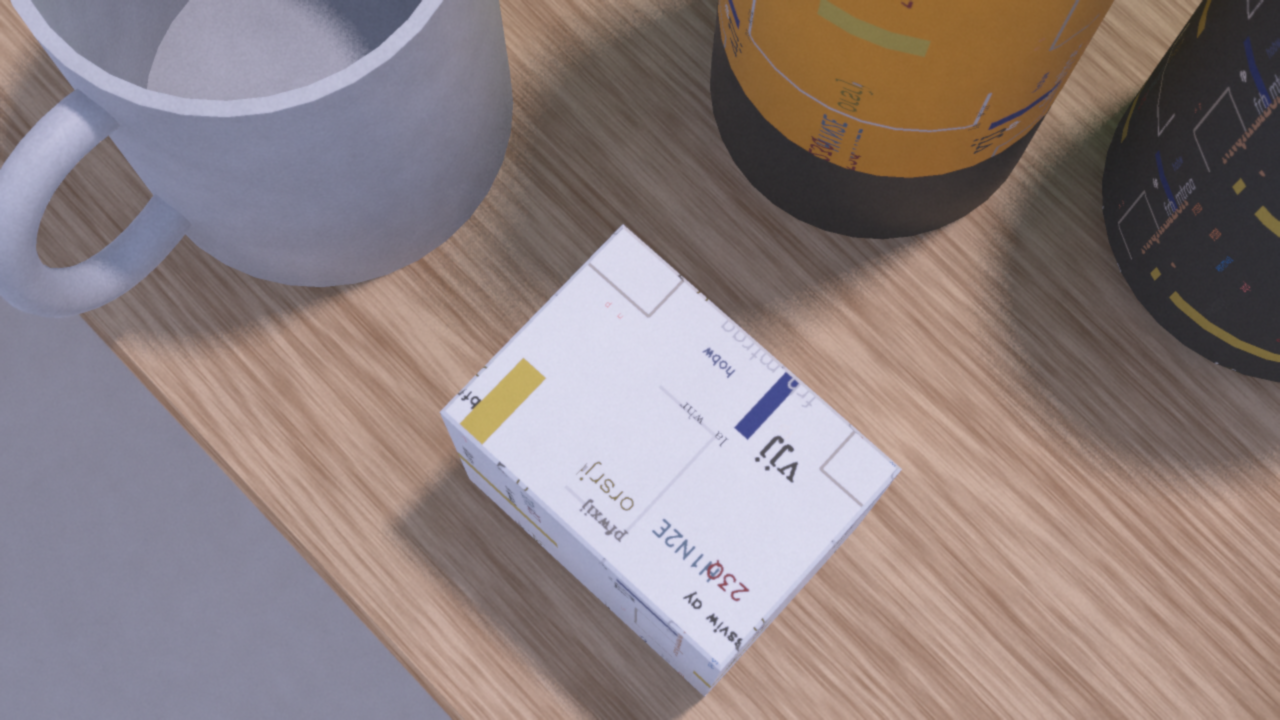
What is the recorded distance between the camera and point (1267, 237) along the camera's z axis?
0.331 metres

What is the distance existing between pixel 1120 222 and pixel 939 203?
0.040 meters

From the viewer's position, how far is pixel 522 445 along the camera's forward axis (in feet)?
1.063

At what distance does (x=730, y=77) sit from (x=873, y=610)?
11.8 cm

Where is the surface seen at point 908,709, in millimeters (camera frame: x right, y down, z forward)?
(57, 74, 378)

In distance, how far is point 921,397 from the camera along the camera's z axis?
395 millimetres

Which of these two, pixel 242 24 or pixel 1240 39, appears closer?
pixel 1240 39

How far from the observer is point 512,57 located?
16.34 inches

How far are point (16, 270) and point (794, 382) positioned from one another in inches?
5.71

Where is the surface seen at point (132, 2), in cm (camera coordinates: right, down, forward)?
(-11.1, -7.8, 38.9)

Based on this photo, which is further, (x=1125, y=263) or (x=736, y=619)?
(x=1125, y=263)

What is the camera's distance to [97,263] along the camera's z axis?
36.7 centimetres

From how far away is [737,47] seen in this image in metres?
0.359

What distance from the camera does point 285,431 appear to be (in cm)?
39.2

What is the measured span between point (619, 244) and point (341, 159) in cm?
5.4

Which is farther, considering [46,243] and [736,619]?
[46,243]

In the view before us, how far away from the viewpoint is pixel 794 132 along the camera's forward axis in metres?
0.363

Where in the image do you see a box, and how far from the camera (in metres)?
(665, 458), 0.324 metres
